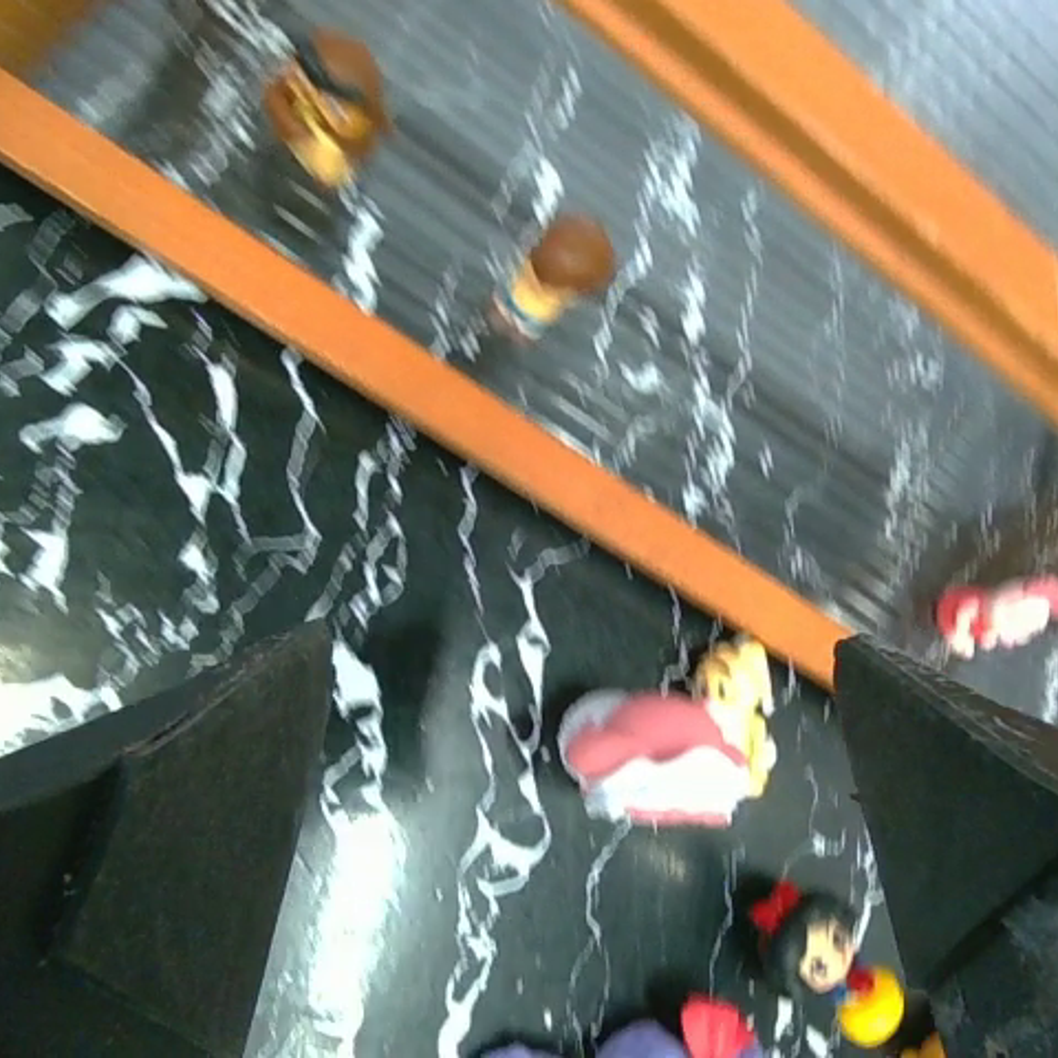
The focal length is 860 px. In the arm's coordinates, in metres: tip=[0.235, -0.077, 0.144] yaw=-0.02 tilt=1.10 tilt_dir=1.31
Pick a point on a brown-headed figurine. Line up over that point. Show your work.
Brown-headed figurine: pixel (322, 104)
Spot straight below the gripper: (406, 667)
Error right in the picture ≈ -0.043 m
Error up in the picture ≈ 0.145 m
Picture right, in the arm's axes = (cos(yaw), sin(yaw)) = (cos(-0.02), sin(-0.02)) = (1.000, -0.020)
Picture up, in the arm's axes = (-sin(yaw), cos(yaw)) = (0.020, 1.000)
Move = error right × picture right + error up × picture up = -0.043 × (1.000, -0.020) + 0.145 × (0.020, 1.000) = (-0.040, 0.146) m
New position = tip + move = (0.235, -0.077) + (-0.040, 0.146) = (0.195, 0.069) m
Length of the move = √((-0.040)² + 0.146²) = 0.151 m
Lined up before the move (within 0.02 m)? 0.151 ≥ 0.02, so no
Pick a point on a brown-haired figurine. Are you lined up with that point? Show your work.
Brown-haired figurine: pixel (567, 265)
Spot straight below the gripper: (406, 667)
Error right in the picture ≈ 0.023 m
Error up in the picture ≈ 0.108 m
Picture right, in the arm's axes = (cos(yaw), sin(yaw)) = (cos(-0.02), sin(-0.02)) = (1.000, -0.020)
Picture up, in the arm's axes = (-sin(yaw), cos(yaw)) = (0.020, 1.000)
Move = error right × picture right + error up × picture up = 0.023 × (1.000, -0.020) + 0.108 × (0.020, 1.000) = (0.025, 0.108) m
New position = tip + move = (0.235, -0.077) + (0.025, 0.108) = (0.260, 0.031) m
Length of the move = √(0.025² + 0.108²) = 0.111 m
Lined up (within 0.02 m)? 0.111 ≥ 0.02, so no
